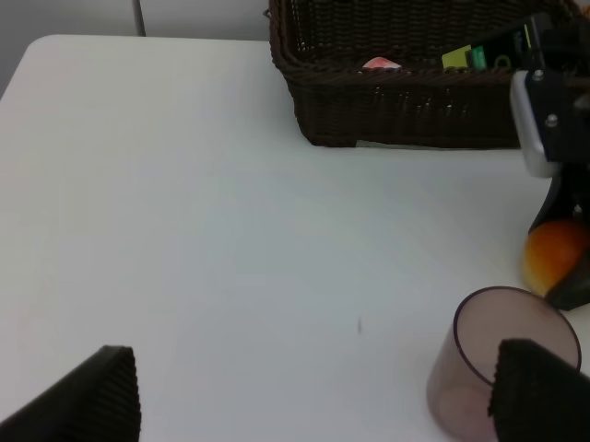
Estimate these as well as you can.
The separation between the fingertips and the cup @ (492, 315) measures 24.2 cm.
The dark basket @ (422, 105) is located 40.9 cm from the end effector's fingertips.
